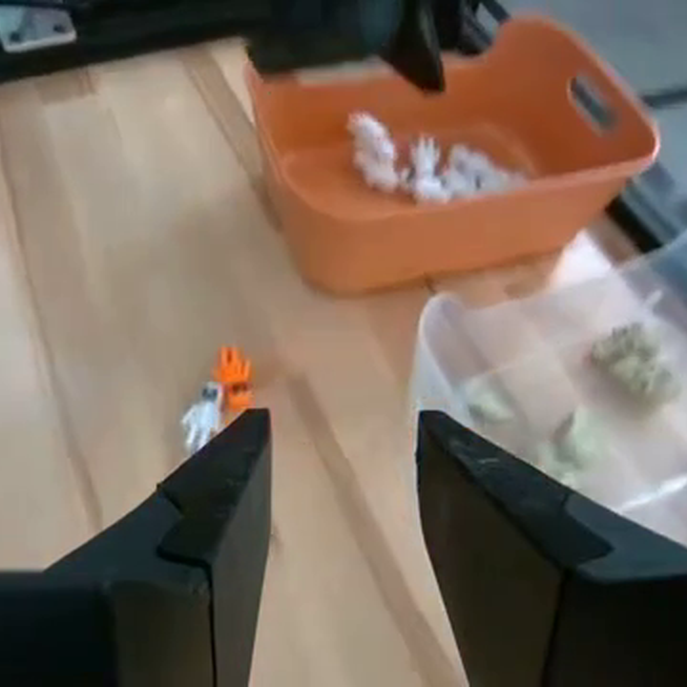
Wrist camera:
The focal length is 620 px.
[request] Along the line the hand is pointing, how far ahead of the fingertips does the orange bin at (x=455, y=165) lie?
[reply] 32.4 centimeters
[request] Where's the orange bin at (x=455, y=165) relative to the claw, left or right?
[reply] Right
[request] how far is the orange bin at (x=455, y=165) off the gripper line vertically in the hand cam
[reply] Up 2.1 centimeters
